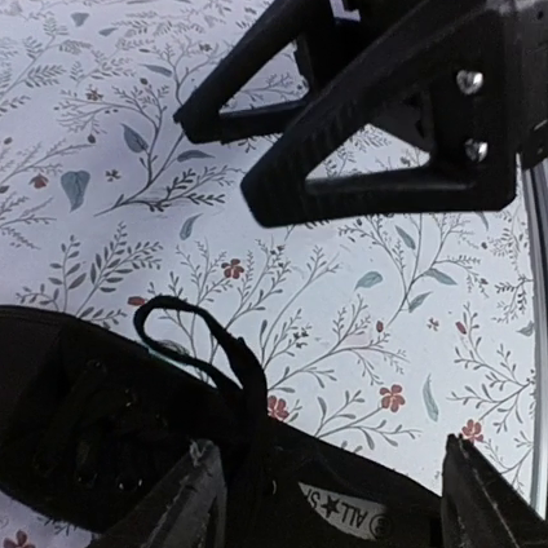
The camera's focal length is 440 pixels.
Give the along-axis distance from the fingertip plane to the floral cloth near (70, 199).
About 16.1cm.
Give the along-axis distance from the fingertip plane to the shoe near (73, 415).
About 3.0cm.
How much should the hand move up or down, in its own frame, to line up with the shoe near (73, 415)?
Shift 2.9cm down.
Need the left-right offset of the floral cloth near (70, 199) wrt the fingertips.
16.1cm to the left, approximately.
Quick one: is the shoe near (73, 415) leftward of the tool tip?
Yep
